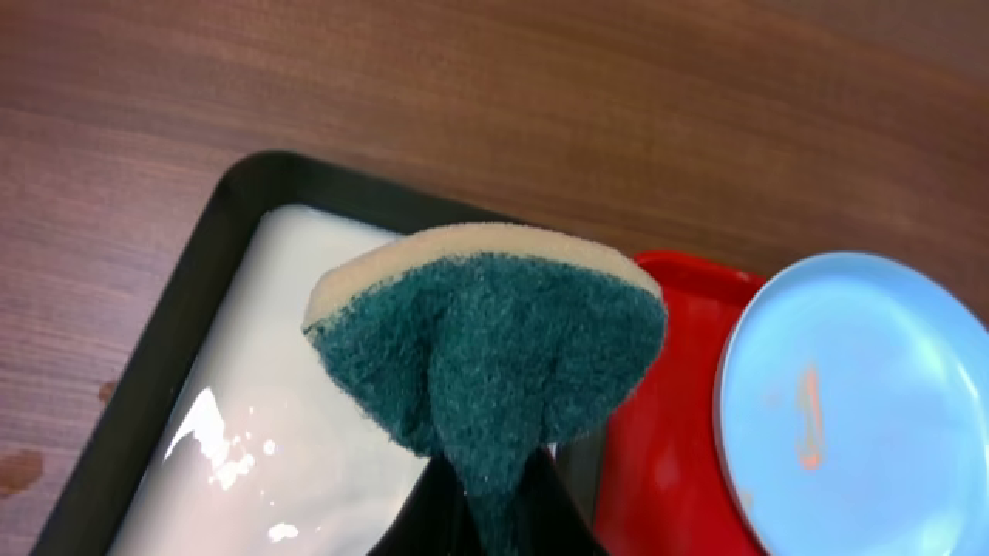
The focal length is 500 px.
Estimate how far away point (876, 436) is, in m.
0.274
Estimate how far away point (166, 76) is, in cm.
27.4
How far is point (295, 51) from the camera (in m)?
0.298
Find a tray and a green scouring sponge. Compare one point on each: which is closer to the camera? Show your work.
Tray: at (668, 515), depth ≈ 24.2 cm
Green scouring sponge: at (486, 329), depth ≈ 7.4 cm
Depths: 7.4 < 24.2
Closer to the camera: green scouring sponge
